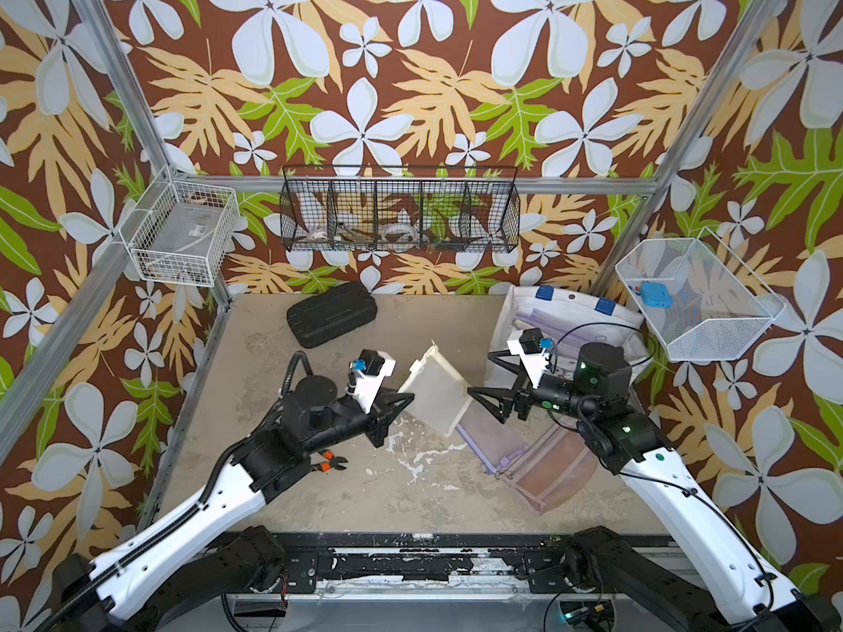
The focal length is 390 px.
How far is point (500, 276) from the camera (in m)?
1.209
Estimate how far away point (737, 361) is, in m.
0.745
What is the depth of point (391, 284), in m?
1.247
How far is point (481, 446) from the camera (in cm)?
92.2
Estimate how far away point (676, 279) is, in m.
0.912
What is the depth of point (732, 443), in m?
0.755
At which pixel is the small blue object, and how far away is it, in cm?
(654, 294), 87.3 cm
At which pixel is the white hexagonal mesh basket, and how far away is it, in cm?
(717, 310), 78.7 cm
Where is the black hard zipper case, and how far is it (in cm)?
(352, 303), 114.6 cm
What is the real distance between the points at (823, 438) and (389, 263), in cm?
95.7
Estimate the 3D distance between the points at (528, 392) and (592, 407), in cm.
9.5
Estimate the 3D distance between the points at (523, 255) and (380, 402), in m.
0.772
